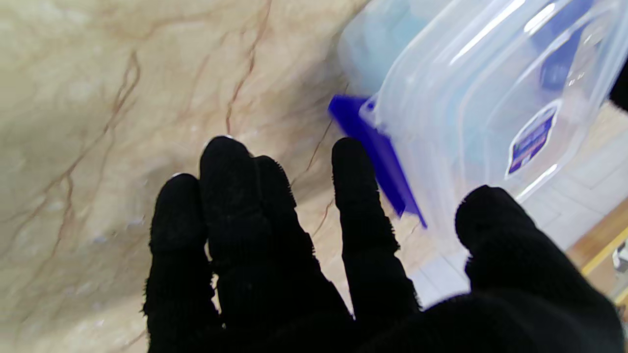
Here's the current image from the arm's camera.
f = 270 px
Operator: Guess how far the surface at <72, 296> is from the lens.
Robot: 15.5 cm
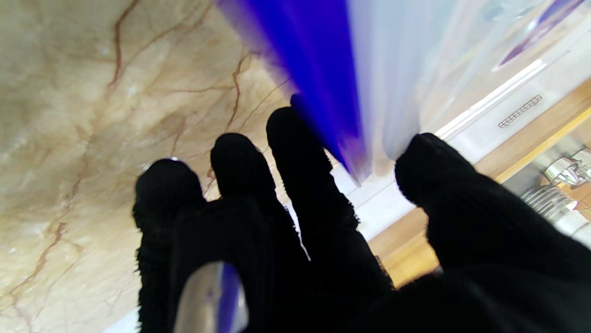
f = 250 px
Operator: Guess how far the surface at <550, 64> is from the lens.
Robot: 39.0 cm
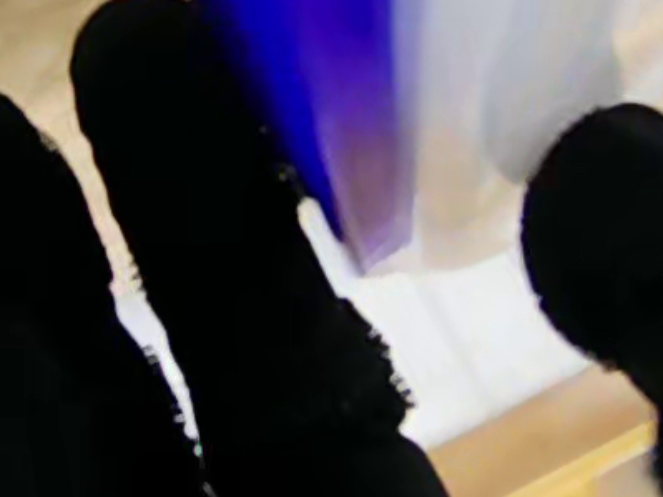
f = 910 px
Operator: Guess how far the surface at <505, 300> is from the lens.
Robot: 46.1 cm
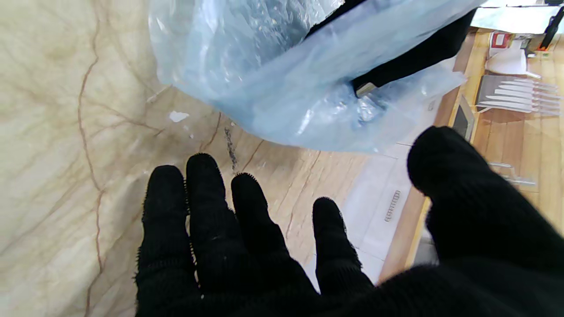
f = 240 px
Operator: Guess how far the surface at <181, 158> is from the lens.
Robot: 16.1 cm
